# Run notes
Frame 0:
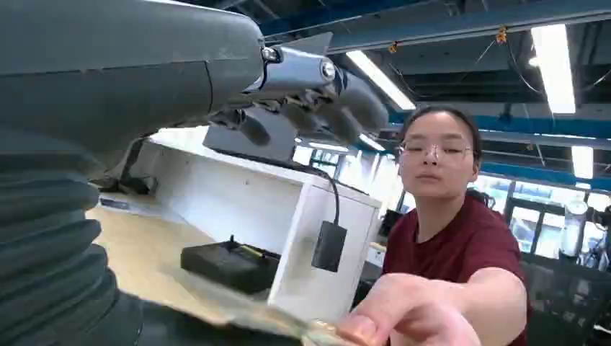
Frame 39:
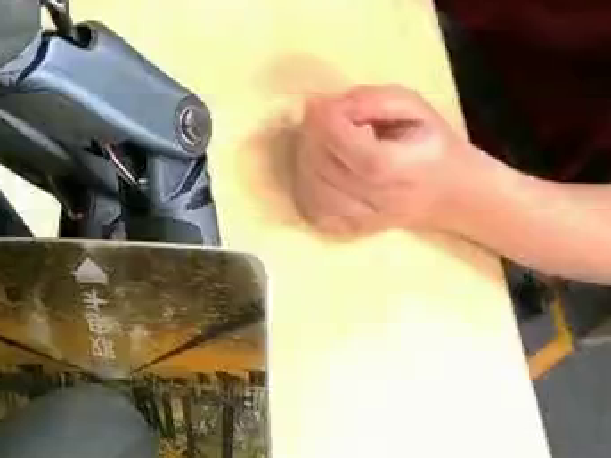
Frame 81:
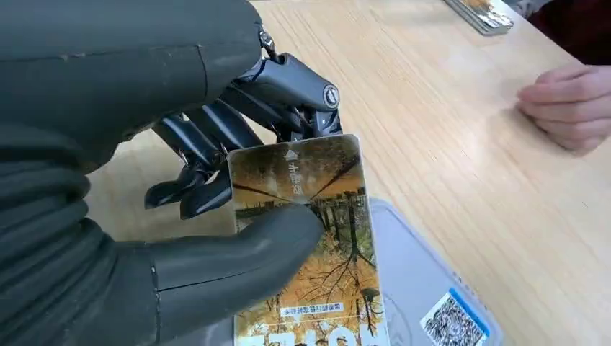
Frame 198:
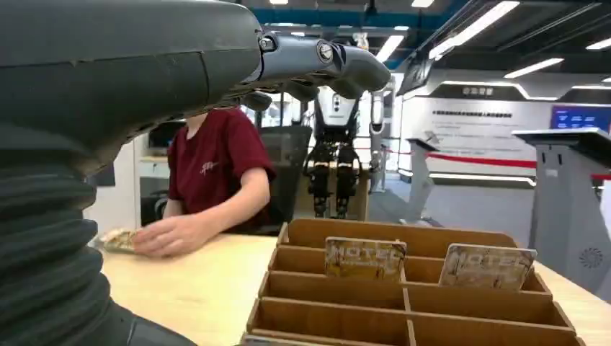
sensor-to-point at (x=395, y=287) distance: 0.212 metres
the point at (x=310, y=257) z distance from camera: 0.243 metres
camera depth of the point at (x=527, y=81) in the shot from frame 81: 0.373 metres
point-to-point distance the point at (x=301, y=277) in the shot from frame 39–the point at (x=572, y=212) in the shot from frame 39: 0.187 metres
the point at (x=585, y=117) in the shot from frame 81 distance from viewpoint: 0.281 metres
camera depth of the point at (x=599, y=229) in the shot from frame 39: 0.520 metres
